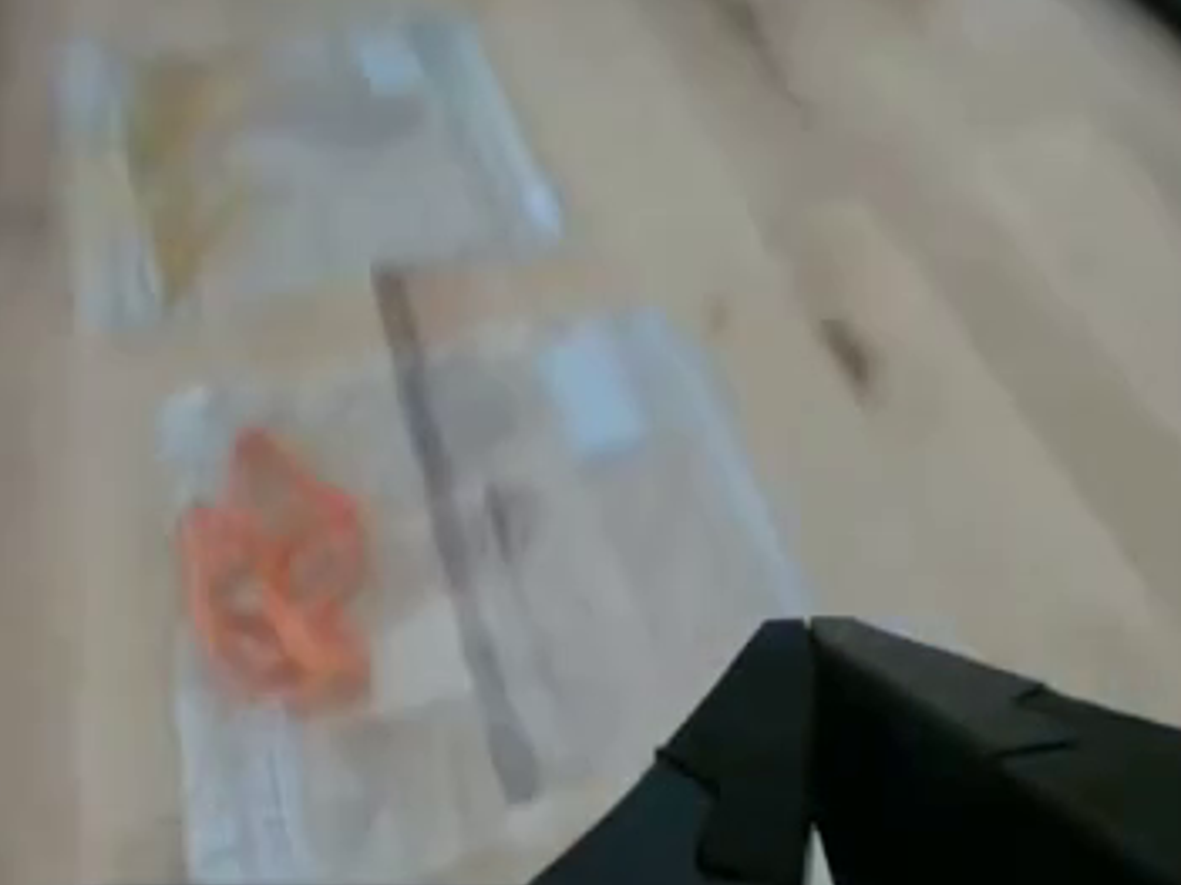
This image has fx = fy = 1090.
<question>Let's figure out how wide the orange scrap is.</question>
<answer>45 millimetres</answer>
